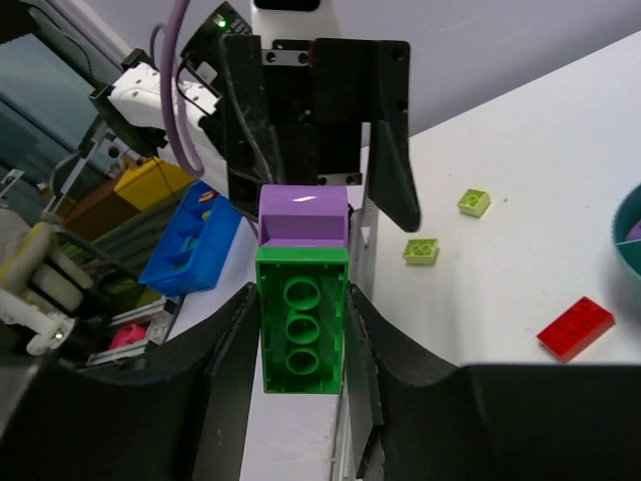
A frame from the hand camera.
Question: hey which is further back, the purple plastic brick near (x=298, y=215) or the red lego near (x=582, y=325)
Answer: The red lego

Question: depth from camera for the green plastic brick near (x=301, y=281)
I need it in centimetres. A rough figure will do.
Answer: 14 centimeters

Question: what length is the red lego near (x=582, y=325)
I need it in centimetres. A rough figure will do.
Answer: 6 centimeters

